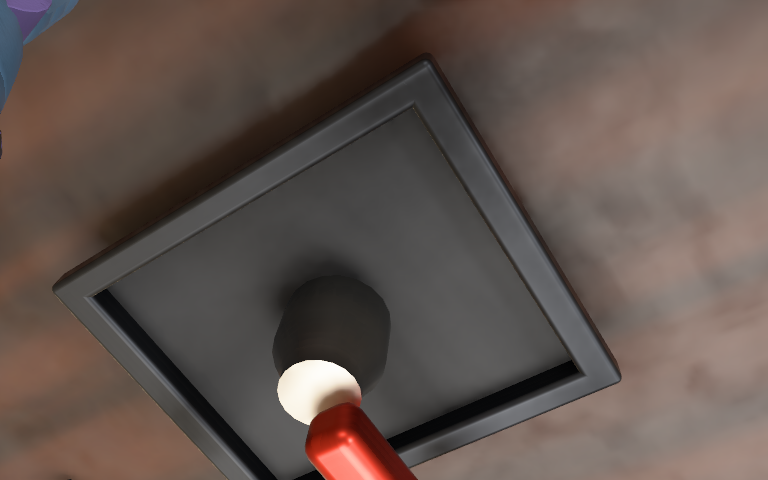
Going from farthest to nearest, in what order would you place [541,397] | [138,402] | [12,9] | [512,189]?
[138,402] → [541,397] → [512,189] → [12,9]

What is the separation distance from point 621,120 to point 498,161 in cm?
3.5

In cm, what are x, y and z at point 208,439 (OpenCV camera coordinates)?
(-5.6, 6.4, 23.5)

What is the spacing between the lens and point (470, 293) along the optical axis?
0.693 feet

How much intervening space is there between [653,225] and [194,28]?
0.14 metres

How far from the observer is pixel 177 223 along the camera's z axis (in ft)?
0.66

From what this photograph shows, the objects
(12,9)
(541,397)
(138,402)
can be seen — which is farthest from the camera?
(138,402)

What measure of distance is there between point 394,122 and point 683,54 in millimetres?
78

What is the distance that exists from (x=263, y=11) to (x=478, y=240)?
0.09 meters

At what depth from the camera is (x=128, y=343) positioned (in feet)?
0.72

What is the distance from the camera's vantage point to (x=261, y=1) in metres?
0.20

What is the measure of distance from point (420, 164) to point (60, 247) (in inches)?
4.90

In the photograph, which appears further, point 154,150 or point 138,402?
point 138,402

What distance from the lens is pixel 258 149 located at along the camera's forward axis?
0.22 m

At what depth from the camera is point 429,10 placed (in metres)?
0.19

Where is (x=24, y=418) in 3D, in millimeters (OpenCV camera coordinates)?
(-134, 67, 274)

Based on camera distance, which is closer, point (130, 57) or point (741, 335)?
point (130, 57)

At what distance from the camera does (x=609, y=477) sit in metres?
0.26

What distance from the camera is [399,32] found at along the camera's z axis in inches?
7.74

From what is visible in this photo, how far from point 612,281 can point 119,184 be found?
0.507ft

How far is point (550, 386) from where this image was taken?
21.5 centimetres

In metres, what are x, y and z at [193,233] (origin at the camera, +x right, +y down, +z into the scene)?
(-0.052, -0.002, 0.201)
